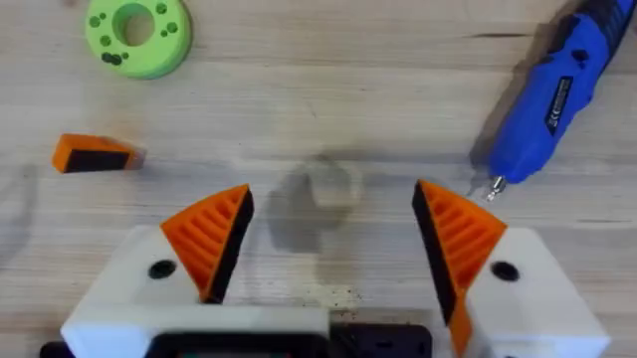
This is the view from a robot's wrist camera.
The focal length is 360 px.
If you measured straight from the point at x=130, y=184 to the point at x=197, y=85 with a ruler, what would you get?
114 mm

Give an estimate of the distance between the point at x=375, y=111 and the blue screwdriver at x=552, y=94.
148 mm

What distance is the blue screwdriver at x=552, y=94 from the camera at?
304 mm

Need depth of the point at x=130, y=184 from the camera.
347 mm

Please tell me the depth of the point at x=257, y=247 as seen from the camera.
349 mm

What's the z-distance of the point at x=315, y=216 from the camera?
348 mm

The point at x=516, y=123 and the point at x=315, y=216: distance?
196 mm

